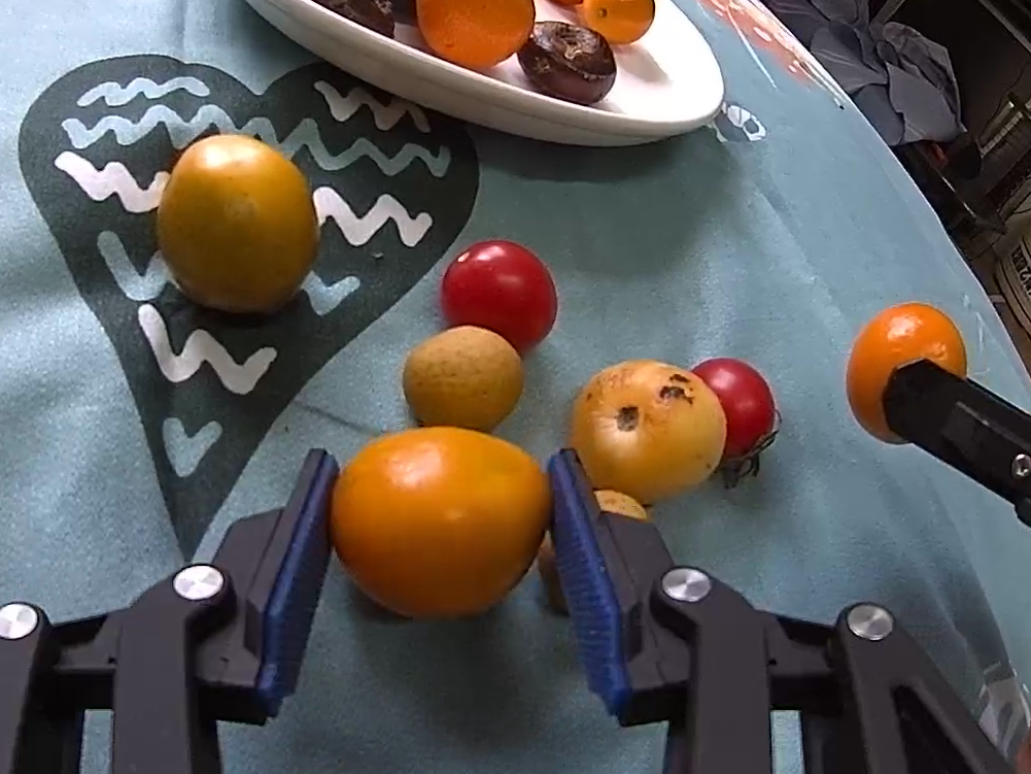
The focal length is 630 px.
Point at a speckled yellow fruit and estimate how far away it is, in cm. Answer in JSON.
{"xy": [466, 376], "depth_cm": 14.0}
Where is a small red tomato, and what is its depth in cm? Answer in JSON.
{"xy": [500, 288], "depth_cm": 15.6}
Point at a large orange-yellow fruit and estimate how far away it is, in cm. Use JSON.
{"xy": [442, 511], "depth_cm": 9.9}
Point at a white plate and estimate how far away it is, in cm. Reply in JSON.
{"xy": [672, 88], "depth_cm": 27.6}
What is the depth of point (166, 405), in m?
0.129
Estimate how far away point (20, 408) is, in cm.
11.1
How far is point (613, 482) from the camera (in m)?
0.140
